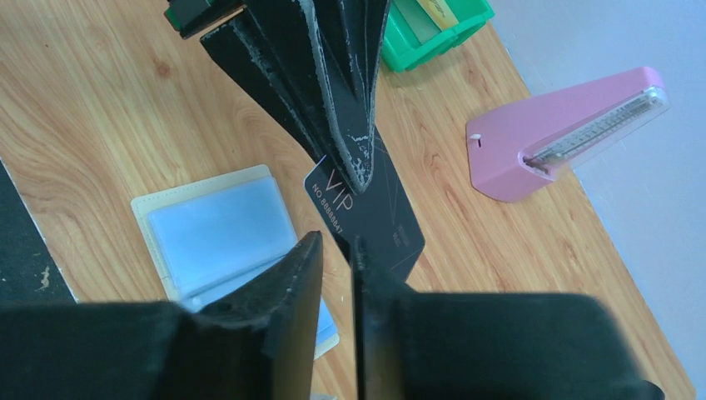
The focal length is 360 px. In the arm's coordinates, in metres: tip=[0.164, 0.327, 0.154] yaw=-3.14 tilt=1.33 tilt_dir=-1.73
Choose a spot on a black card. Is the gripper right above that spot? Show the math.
Black card: pixel (371, 214)
Where the gripper would land: (335, 241)
Error right in the picture: about 0.016 m
Error up in the picture: about 0.013 m
Picture right, in the arm's axes = (cos(yaw), sin(yaw)) = (cos(-3.14), sin(-3.14)) = (-1.000, -0.002)
Picture up, in the arm's axes = (-sin(yaw), cos(yaw)) = (0.002, -1.000)
Move = error right * picture right + error up * picture up = 0.016 * (-1.000, -0.002) + 0.013 * (0.002, -1.000) = (-0.016, -0.013) m
Target = tip + move = (0.164, 0.327) + (-0.016, -0.013) = (0.148, 0.314) m
Distance to move = sqrt((-0.016)^2 + (-0.013)^2) = 0.021 m
Lined up (within 0.02 m)? 0.021 >= 0.02, so no
